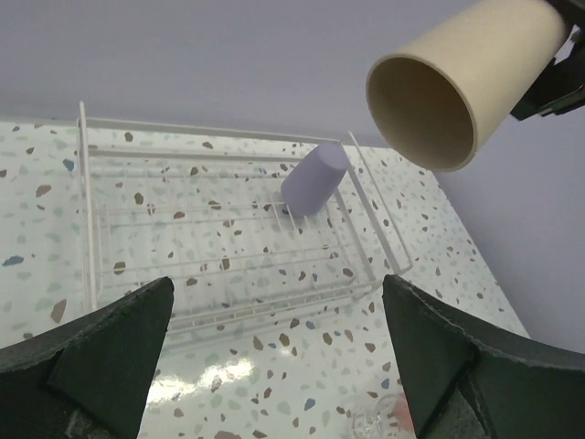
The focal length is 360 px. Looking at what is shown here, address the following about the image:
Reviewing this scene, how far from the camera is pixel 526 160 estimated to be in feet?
2.60

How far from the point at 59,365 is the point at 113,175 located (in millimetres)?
505

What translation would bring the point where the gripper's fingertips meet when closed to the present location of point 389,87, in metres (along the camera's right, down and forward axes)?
(0.069, -0.114, 0.087)

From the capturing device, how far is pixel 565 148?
731 millimetres

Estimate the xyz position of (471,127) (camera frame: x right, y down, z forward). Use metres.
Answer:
(0.117, -0.064, 0.239)

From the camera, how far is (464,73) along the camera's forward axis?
188 millimetres

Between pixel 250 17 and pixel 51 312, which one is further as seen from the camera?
pixel 250 17

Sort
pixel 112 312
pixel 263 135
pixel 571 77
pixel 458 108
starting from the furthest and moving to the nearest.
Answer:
1. pixel 263 135
2. pixel 571 77
3. pixel 458 108
4. pixel 112 312

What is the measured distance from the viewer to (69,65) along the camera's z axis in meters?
0.48

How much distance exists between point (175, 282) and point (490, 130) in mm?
409

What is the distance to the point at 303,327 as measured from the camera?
1.728 ft

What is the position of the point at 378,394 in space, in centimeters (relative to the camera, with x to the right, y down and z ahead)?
(11.9, 25.4, 52.3)

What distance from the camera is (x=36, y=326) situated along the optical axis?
1.252 feet

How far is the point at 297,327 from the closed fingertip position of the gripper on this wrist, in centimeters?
39.6

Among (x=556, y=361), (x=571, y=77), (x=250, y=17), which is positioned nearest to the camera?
(x=556, y=361)

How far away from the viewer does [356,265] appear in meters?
0.64

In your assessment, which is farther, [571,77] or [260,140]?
[260,140]

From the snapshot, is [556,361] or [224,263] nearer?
[556,361]

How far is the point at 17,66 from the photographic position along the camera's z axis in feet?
1.52

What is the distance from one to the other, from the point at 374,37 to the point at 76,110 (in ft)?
1.64

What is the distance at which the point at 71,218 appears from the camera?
45.9 cm

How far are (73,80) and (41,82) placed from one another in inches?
1.57

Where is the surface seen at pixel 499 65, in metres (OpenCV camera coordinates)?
(0.112, -0.087, 0.196)

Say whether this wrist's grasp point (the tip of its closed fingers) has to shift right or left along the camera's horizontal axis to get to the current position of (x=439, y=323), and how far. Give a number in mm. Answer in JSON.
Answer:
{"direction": "right", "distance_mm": 45}

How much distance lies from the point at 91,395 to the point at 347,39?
0.63 m

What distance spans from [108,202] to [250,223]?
0.689 ft

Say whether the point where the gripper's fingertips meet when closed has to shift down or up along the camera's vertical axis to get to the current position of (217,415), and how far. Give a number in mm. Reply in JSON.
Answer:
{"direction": "down", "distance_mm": 202}
